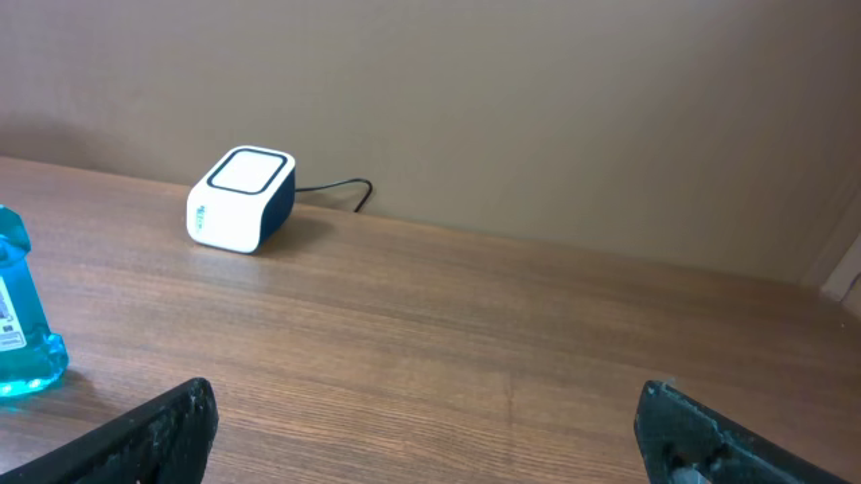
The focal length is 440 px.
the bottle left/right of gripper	Left
